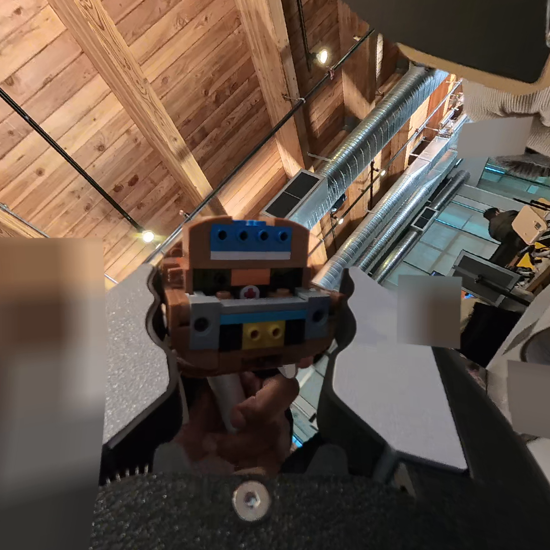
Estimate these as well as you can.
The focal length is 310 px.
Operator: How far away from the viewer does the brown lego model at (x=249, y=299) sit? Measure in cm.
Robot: 10.9 cm
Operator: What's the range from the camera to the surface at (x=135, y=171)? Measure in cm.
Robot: 253.5 cm
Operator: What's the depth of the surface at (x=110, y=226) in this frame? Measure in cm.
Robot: 259.8 cm
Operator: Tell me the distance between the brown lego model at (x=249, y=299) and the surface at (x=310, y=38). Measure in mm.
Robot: 3975 mm
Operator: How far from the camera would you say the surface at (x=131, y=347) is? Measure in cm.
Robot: 7.9 cm
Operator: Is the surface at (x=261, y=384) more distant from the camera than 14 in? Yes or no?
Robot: no
